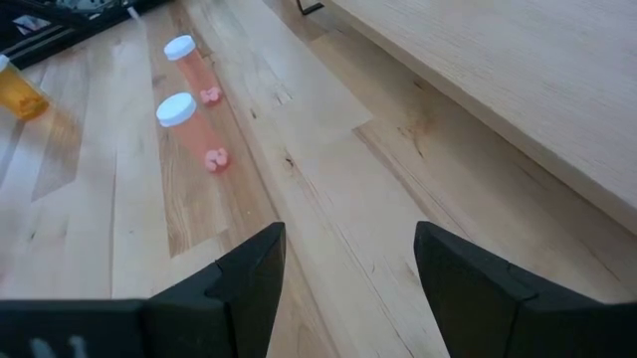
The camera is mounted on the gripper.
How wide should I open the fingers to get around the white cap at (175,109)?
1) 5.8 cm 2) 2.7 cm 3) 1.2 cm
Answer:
2)
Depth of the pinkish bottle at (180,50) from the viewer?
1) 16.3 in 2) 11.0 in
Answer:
2)
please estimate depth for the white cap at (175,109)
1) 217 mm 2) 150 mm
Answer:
1)
